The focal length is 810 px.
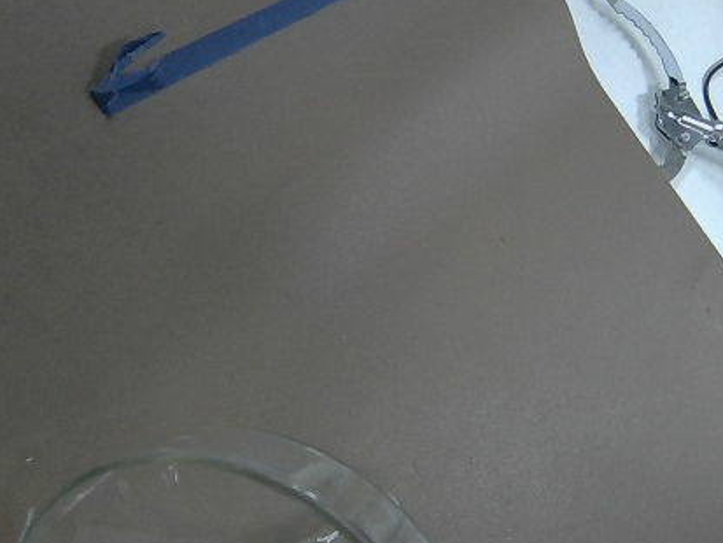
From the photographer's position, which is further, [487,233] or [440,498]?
[487,233]

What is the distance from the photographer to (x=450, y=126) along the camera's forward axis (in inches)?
13.24

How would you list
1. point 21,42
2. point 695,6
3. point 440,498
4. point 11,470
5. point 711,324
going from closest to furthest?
1. point 11,470
2. point 21,42
3. point 440,498
4. point 711,324
5. point 695,6

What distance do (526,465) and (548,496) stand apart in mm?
15

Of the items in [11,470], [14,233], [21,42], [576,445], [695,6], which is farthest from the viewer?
[695,6]

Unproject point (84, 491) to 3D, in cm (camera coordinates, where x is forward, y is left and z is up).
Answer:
(22.3, 7.6, -6.0)

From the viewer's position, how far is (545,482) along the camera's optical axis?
302 mm

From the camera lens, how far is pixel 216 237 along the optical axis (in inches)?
10.54

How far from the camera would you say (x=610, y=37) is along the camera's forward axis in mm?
593

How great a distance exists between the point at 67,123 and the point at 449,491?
173mm

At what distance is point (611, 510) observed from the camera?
31.3 centimetres

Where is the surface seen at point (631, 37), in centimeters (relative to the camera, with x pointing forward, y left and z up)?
(60.5, -20.0, 17.4)

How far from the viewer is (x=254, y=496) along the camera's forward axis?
245mm

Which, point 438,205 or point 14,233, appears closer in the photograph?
point 14,233

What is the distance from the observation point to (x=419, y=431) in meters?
0.282

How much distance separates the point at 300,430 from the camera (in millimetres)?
260

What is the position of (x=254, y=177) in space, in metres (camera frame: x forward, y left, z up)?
(0.282, 0.037, 0.032)

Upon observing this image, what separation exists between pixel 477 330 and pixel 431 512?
0.072 meters

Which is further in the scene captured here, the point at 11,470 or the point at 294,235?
the point at 294,235

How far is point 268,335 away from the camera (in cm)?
26.5

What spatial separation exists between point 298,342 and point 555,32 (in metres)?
0.213

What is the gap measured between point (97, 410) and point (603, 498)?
0.638 ft

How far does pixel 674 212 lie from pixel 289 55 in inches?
7.99
